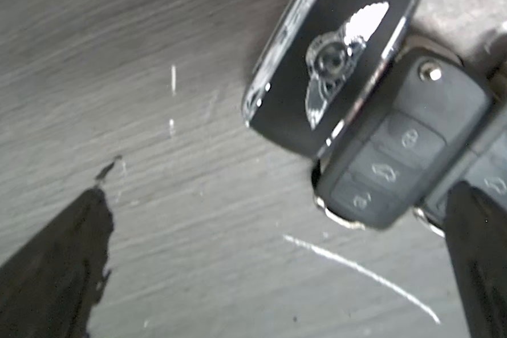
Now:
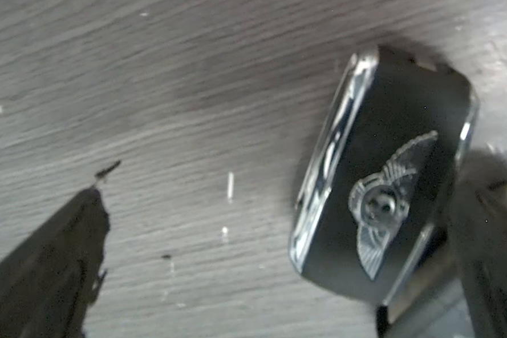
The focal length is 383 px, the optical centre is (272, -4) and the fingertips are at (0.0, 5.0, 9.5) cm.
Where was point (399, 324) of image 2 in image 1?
[329, 169]
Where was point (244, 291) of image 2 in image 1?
[193, 178]
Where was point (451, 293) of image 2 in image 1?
[370, 128]
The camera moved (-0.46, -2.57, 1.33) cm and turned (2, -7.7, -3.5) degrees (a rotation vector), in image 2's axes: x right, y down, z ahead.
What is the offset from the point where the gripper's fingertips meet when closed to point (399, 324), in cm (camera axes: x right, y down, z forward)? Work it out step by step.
Same point in image 1: (329, 169)
Lens distortion: small
Without the rotation = (329, 169) rotated by (-2, 7.7, 3.5) degrees = (373, 195)
Shift in y = 195 - 324 = -129 px
Pixels from centre = 195 - (-4) = 199 px
Depth = (focal length * move down - pixels from centre * move ahead) / shift = (383 * (-2.57) - 199 * 1.33) / (-129) = (-984.31 - 264.67) / (-129) = -1248.98 / (-129) = 9.7 cm
Right of the camera ≈ 3.2 cm
Down from the camera ≈ 7.8 cm
Offset = (right, down, depth) - fingertips = (3.2, 7.8, 9.7) - (0.0, 5.0, 9.5) = (3.2, 2.8, 0.2) cm
Would closing now pinch that exact spot? no
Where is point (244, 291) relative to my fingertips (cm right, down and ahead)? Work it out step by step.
Same point in image 1: (193, 178)
Lens distortion: small
Without the rotation = (193, 178) rotated by (-2, 7.7, 3.5) degrees = (233, 187)
Shift in y = 187 - 291 = -104 px
Pixels from centre = 187 - (-4) = 191 px
Depth = (focal length * move down - pixels from centre * move ahead) / shift = (383 * (-2.57) - 191 * 1.33) / (-104) = (-984.31 - 254.03) / (-104) = -1238.34 / (-104) = 11.9 cm
Right of the camera ≈ -0.9 cm
Down from the camera ≈ 8.6 cm
Offset = (right, down, depth) - fingertips = (-0.9, 8.6, 11.9) - (0.0, 5.0, 9.5) = (-0.9, 3.6, 2.4) cm
Would closing now pinch that exact spot? no
